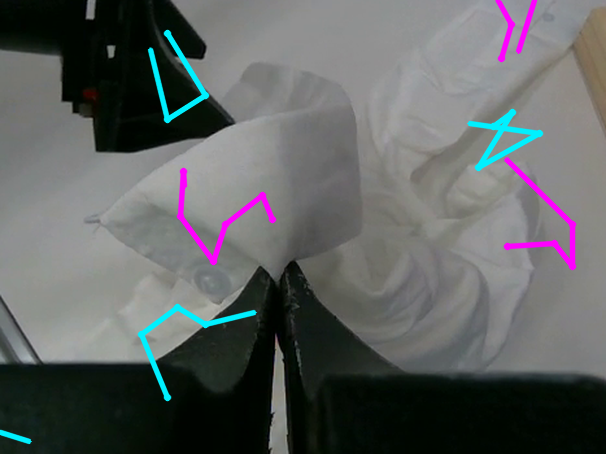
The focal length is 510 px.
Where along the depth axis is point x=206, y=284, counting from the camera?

16.4 cm from the camera.

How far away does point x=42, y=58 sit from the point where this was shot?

Point x=42, y=58 sits about 55.7 cm away.

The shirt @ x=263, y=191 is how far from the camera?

The depth is 13.1 cm.

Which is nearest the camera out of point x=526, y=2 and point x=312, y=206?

Point x=312, y=206 is closer.

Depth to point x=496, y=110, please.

Roughly 48.0 cm.

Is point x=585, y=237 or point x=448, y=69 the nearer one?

Point x=585, y=237, I think.

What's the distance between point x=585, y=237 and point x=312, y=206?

It's about 36.6 cm.

